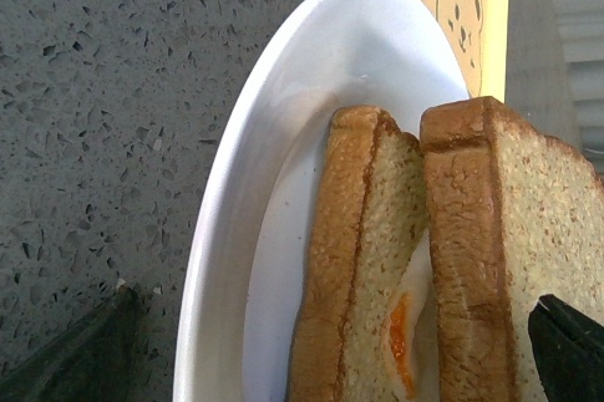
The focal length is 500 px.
Q1. Ignoring left-right and up-down, how far ahead of the fingers along the gripper's pointing direction is the egg at column 406, row 335? Tell me briefly.
A1. Looks like 3 cm.

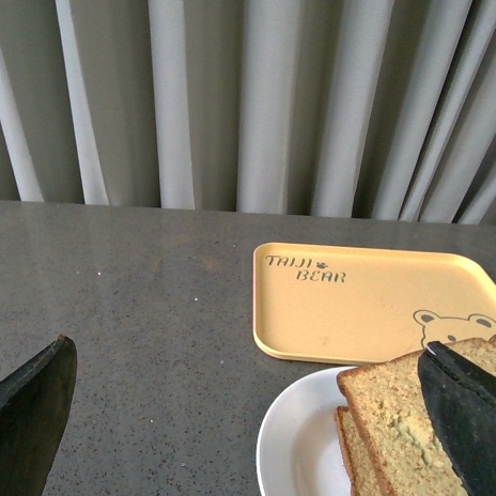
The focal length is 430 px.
Q2. Ignoring left-right and up-down, how far ahead of the fingers along the gripper's pointing direction is the plate at column 292, row 450? Tell me briefly.
A2. Looks like 14 cm.

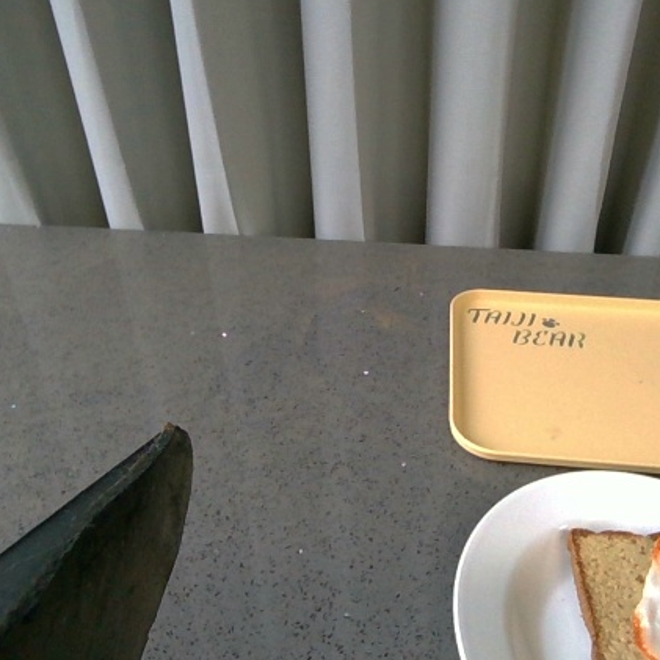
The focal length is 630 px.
Q3. Ignoring left-right and up-down, how far ahead of the fingers along the gripper's pointing direction is the plate at column 508, row 590? Tell me briefly.
A3. Looks like 14 cm.

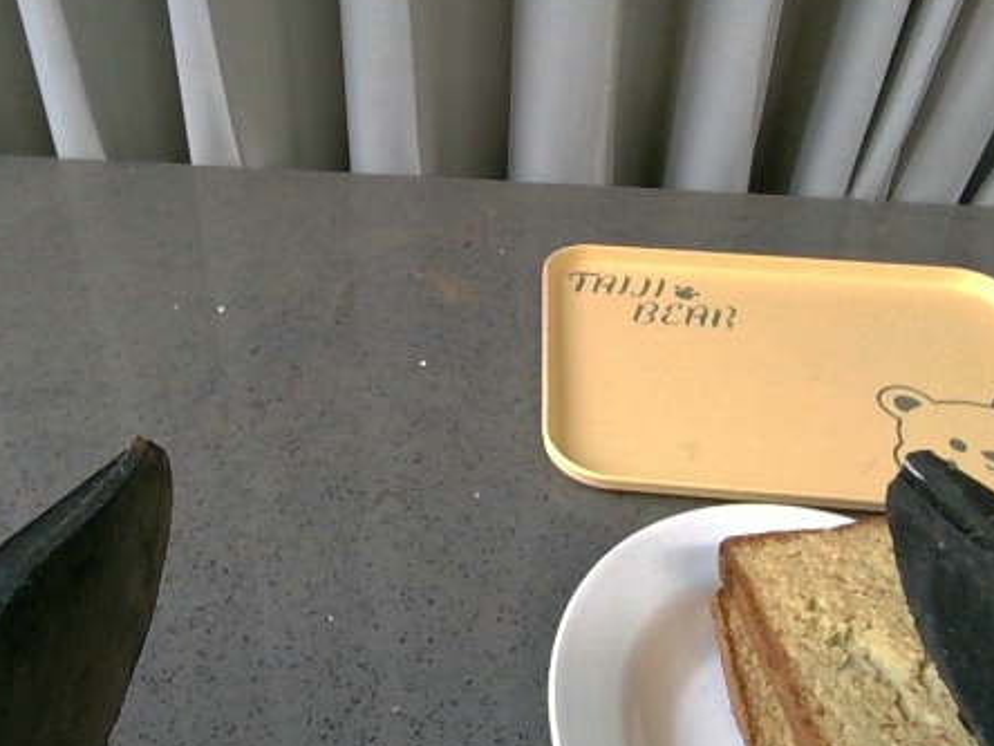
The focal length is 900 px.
Q4. Ignoring left-right and up-down, how far ahead of the fingers along the gripper's pointing direction is the plate at column 623, row 702? Tell me briefly.
A4. Looks like 13 cm.

